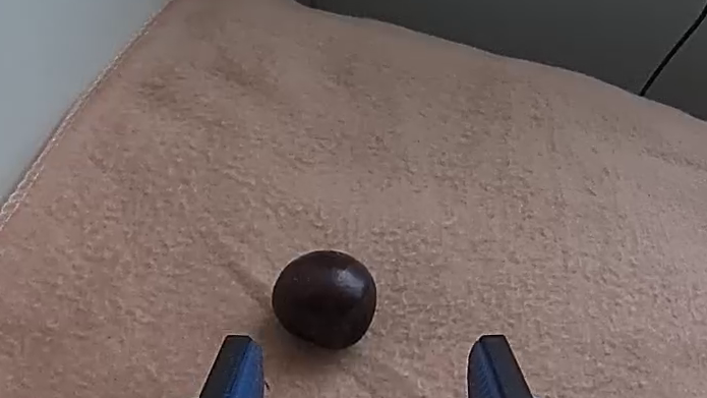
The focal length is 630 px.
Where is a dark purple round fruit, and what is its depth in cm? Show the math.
Position in the image: (325, 297)
Endpoints: (279, 274), (371, 320)
Apparent span = sqrt((371 - 279)**2 + (320 - 274)**2) = 103 px
True span ~ 2.5 cm
Depth = focal length * true span / apparent span = 630 * 2.5 / 103 = 15.3 cm
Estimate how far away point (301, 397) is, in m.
0.143
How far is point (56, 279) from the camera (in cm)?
14.5
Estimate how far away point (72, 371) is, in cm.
13.2
